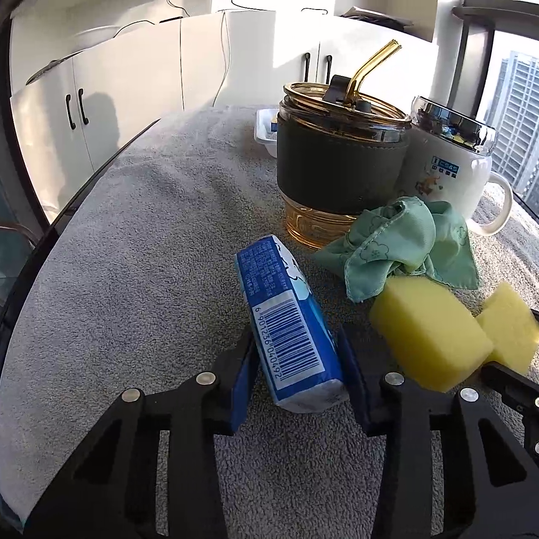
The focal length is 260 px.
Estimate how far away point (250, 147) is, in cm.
32.9
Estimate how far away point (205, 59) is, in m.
0.495
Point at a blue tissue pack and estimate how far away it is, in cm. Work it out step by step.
Location: (285, 328)
Endpoints: (253, 337), (322, 314)
Apparent span = sqrt((322 - 253)^2 + (337 - 314)^2) = 73 px
Physical span: about 3.0 cm
Depth = focal length * physical span / apparent span = 260 * 3.0 / 73 = 10.7 cm
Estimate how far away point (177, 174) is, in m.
0.267
